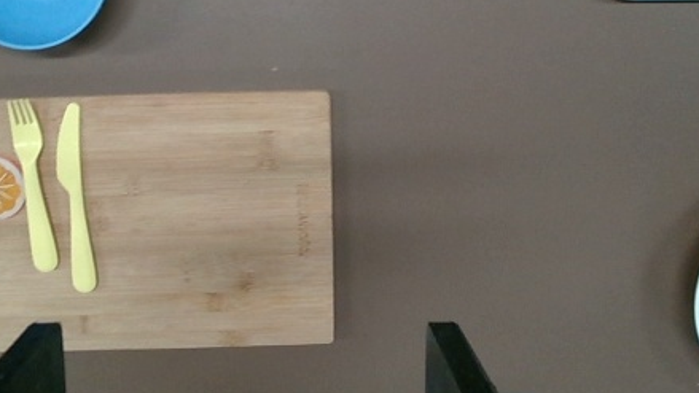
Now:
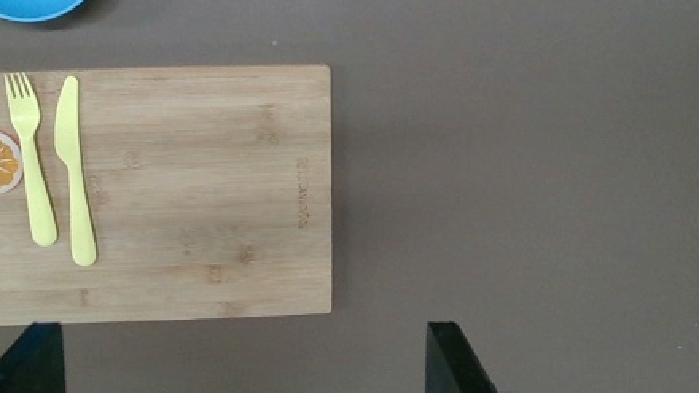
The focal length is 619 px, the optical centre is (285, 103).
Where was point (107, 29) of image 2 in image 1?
[109, 56]
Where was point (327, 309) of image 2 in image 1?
[329, 339]
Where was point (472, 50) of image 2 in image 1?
[473, 75]
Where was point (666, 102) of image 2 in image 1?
[675, 127]
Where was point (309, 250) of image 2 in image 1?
[310, 278]
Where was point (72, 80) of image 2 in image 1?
[74, 106]
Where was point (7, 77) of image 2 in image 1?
[10, 104]
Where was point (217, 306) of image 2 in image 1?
[217, 334]
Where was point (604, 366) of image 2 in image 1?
out of view
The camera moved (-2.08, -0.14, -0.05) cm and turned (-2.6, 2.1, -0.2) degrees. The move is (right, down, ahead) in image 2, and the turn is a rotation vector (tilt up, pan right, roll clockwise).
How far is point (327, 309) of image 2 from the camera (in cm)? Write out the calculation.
Same point in image 1: (329, 339)
Lens distortion: small
Corrected for the turn = (329, 339) rotated by (2.6, -2.1, 0.2) degrees = (305, 307)
Parallax in x = 305 − 327 = -22 px
Pixels from centre = 305 − 285 = 20 px
Depth = (focal length × move right − pixels from centre × move ahead) / parallax = (619 × (-2.08) − 20 × (-0.05)) / (-22) = (-1287.52 − (-1)) / (-22) = -1286.52 / (-22) = 58.5 cm
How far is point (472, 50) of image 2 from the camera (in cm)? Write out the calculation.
Same point in image 1: (473, 75)
Lens distortion: small
Corrected for the turn = (473, 75) rotated by (2.6, -2.1, 0.2) degrees = (449, 48)
Parallax in x = 449 − 472 = -23 px
Pixels from centre = 449 − 285 = 164 px
Depth = (focal length × move right − pixels from centre × move ahead) / parallax = (619 × (-2.08) − 164 × (-0.05)) / (-23) = (-1287.52 − (-8.2)) / (-23) = -1279.32 / (-23) = 55.6 cm
